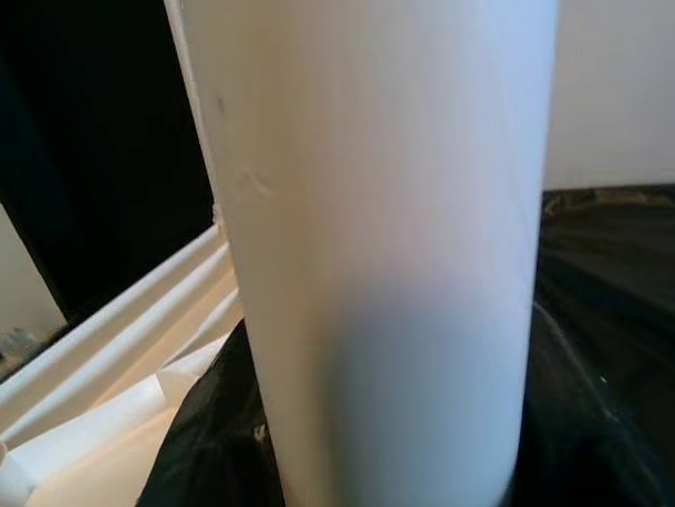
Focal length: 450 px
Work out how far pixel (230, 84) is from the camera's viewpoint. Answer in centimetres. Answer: 5.5cm
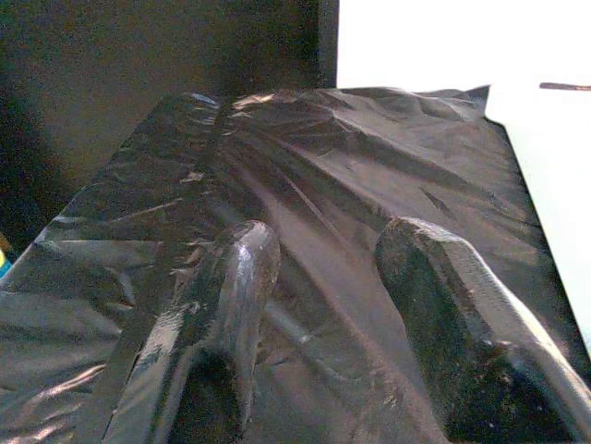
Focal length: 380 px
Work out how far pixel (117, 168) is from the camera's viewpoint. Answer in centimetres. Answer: 39.8cm
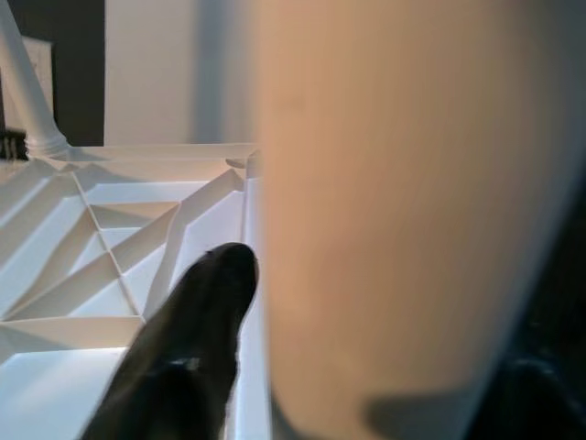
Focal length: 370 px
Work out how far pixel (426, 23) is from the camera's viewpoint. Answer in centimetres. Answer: 4.5cm
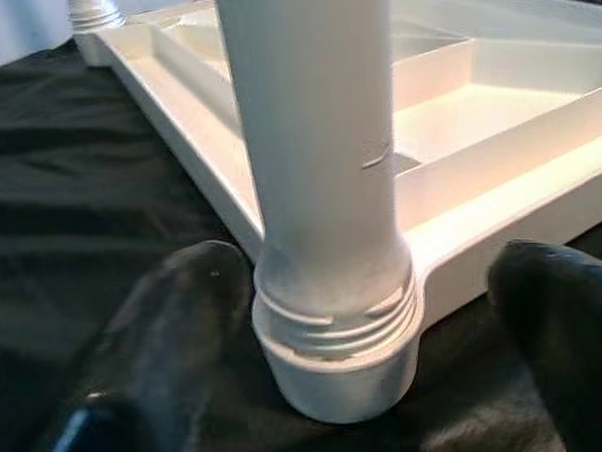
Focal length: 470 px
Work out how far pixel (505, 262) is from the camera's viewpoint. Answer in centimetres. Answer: 9.3cm
